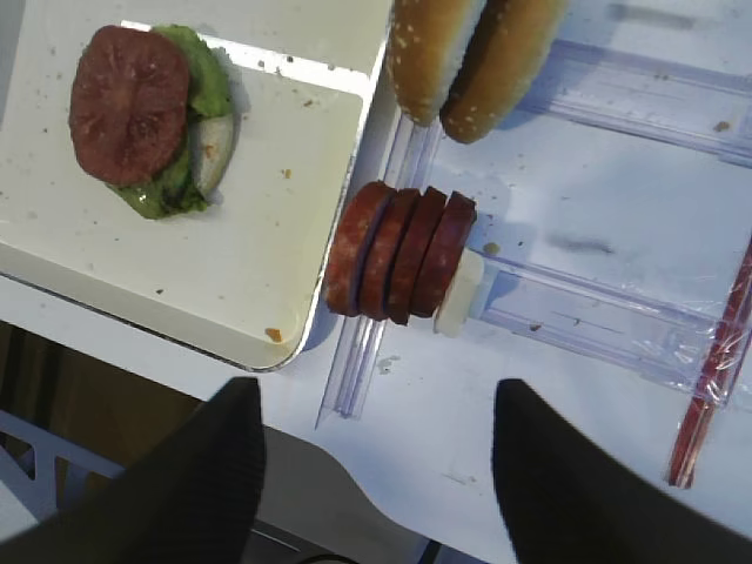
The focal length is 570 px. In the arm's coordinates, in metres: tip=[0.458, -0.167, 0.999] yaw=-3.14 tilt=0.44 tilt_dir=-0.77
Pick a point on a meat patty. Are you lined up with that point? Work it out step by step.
Meat patty: pixel (129, 94)
Going straight down, the gripper lands at: (490, 302)
Offset right in the image ≈ -0.184 m
Offset up in the image ≈ 0.106 m
Image right, in the arm's axes = (cos(yaw), sin(yaw)) = (cos(-3.14), sin(-3.14)) = (-1.000, -0.002)
Image up, in the arm's axes = (-sin(yaw), cos(yaw)) = (0.002, -1.000)
Move = offset right × image right + offset up × image up = -0.184 × (-1.000, -0.002) + 0.106 × (0.002, -1.000) = (0.184, -0.106) m
Goal = tip + move = (0.458, -0.167) + (0.184, -0.106) = (0.642, -0.273) m
Distance to move = √(0.184² + (-0.106)²) = 0.212 m
Lined up (within 0.02 m)? 0.212 ≥ 0.02, so no
